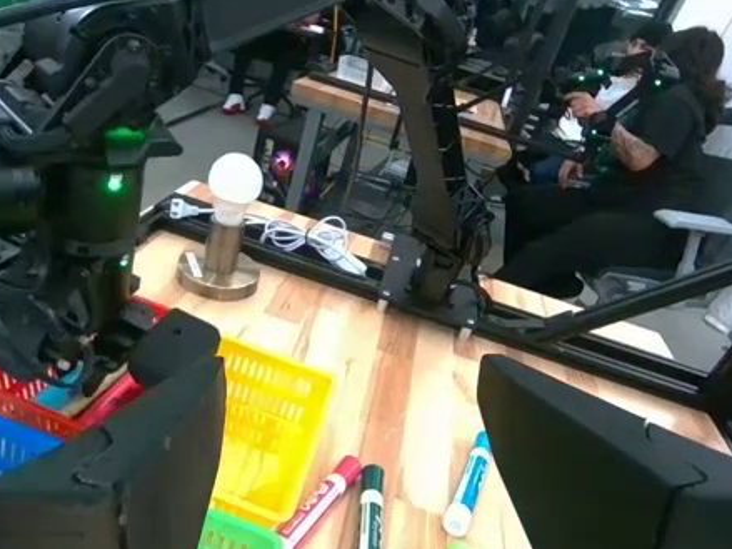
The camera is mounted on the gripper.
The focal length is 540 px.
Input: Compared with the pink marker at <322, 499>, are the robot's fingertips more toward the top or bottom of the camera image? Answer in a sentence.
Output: The robot's fingertips are closer to the top edge than the pink marker at <322, 499>.
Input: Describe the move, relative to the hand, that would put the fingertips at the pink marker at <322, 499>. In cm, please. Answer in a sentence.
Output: It needs 0.1 cm left, 22.5 cm down and 22.3 cm forward.
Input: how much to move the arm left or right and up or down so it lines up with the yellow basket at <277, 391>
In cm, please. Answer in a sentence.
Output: Move 3.8 cm left and 18.6 cm down to align with the yellow basket at <277, 391>.
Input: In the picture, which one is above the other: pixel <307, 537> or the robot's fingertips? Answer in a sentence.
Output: In the picture, the robot's fingertips are above pixel <307, 537>.
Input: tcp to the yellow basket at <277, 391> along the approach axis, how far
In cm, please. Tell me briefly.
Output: 31.1 cm ahead.
